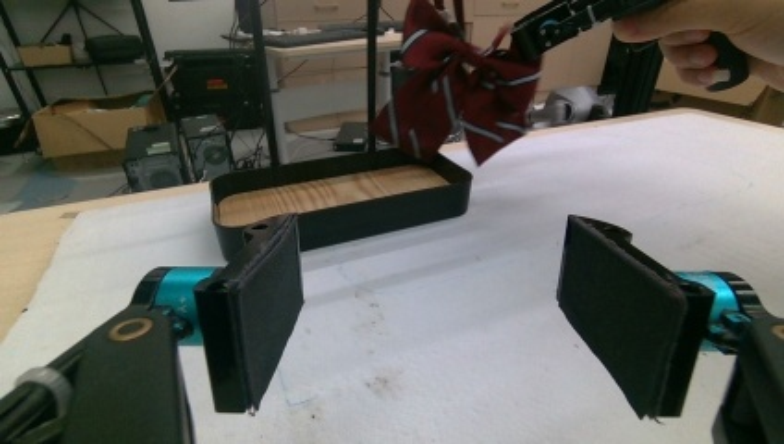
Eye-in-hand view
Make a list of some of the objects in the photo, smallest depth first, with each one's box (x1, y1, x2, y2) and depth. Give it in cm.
- black speaker: [124, 122, 187, 192], 133.1 cm
- black speaker: [181, 115, 233, 181], 158.3 cm
- cardboard box: [33, 92, 166, 157], 208.4 cm
- cardboard box: [17, 44, 72, 67], 233.5 cm

